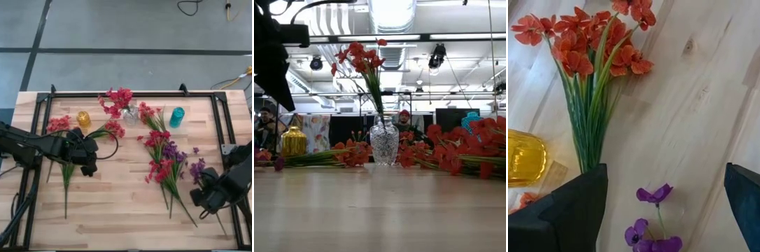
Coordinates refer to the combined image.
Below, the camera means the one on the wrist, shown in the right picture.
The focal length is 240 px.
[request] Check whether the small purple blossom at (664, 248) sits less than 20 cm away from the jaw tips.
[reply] Yes.
